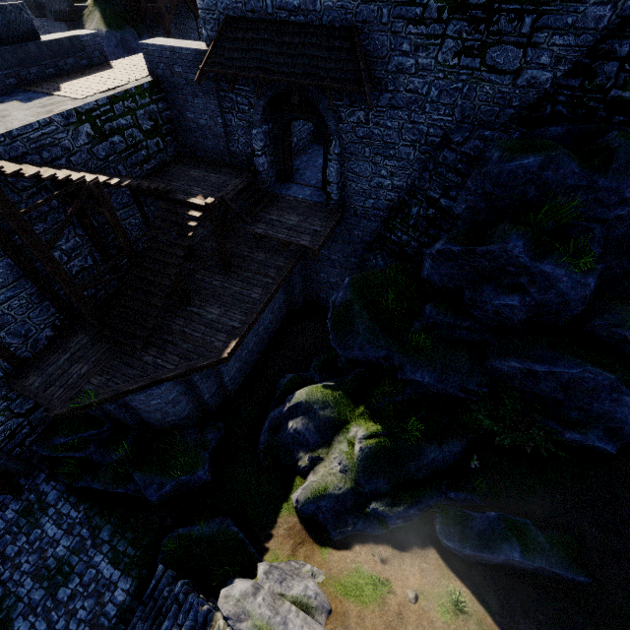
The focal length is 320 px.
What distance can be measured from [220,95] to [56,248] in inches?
315

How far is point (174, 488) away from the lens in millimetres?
11125

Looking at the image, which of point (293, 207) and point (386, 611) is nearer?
point (386, 611)

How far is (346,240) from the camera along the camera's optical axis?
46.3 feet

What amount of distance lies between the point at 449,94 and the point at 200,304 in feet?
35.8

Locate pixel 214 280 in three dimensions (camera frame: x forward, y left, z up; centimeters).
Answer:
(1348, 432, 150)

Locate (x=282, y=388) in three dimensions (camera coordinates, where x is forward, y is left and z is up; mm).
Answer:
(13367, 1399, -3112)

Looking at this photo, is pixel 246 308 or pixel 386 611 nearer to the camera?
pixel 386 611

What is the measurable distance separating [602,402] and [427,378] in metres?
4.20

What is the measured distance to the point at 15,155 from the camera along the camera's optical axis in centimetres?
883

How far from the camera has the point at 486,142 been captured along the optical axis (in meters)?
9.12

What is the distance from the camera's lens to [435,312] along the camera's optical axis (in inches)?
386

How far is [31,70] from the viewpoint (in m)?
11.3

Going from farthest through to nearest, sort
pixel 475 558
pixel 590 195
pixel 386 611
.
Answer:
pixel 475 558 → pixel 386 611 → pixel 590 195

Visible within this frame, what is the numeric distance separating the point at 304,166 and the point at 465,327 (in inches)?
427

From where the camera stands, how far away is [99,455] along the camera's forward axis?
11.6 metres

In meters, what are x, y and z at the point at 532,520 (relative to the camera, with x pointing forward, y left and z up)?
(9.18, -6.33, -5.98)

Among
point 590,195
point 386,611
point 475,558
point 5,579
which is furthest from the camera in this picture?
point 5,579

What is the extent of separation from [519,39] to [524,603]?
1462 cm

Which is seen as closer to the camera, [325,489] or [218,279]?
[325,489]

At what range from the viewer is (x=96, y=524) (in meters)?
10.8

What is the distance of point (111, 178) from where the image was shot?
10031 millimetres

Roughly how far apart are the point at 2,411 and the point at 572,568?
17920 mm
